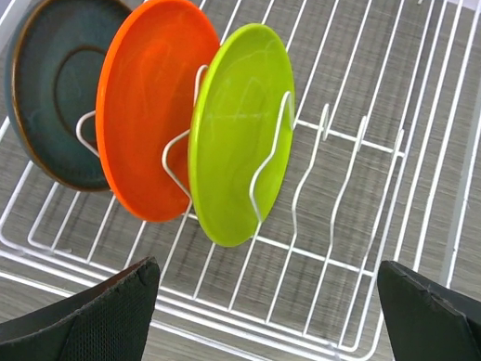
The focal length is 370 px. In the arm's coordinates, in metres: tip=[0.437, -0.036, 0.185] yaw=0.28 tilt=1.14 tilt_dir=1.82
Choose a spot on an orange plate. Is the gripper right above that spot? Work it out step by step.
Orange plate: pixel (161, 45)
Going straight down, the gripper lands at: (260, 296)
Error right in the image: about -0.068 m
Error up in the image: about 0.150 m
Image right, in the arm's axes = (cos(yaw), sin(yaw)) = (cos(0.28), sin(0.28)) = (0.961, 0.276)
Image up, in the arm's axes = (-sin(yaw), cos(yaw)) = (-0.276, 0.961)
Move = error right * image right + error up * image up = -0.068 * (0.961, 0.276) + 0.150 * (-0.276, 0.961) = (-0.107, 0.125) m
Goal = tip + move = (0.437, -0.036) + (-0.107, 0.125) = (0.330, 0.089) m
Length of the move = sqrt((-0.107)^2 + 0.125^2) = 0.165 m
Lined up (within 0.02 m)? 0.165 >= 0.02, so no
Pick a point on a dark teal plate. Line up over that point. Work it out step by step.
Dark teal plate: pixel (59, 45)
Going straight down, the gripper lands at: (260, 296)
Error right in the image: about -0.133 m
Error up in the image: about 0.150 m
Image right, in the arm's axes = (cos(yaw), sin(yaw)) = (cos(0.28), sin(0.28)) = (0.961, 0.276)
Image up, in the arm's axes = (-sin(yaw), cos(yaw)) = (-0.276, 0.961)
Move = error right * image right + error up * image up = -0.133 * (0.961, 0.276) + 0.150 * (-0.276, 0.961) = (-0.169, 0.107) m
Goal = tip + move = (0.437, -0.036) + (-0.169, 0.107) = (0.268, 0.071) m
Length of the move = sqrt((-0.169)^2 + 0.107^2) = 0.200 m
Lined up already (within 0.02 m)? 0.200 >= 0.02, so no
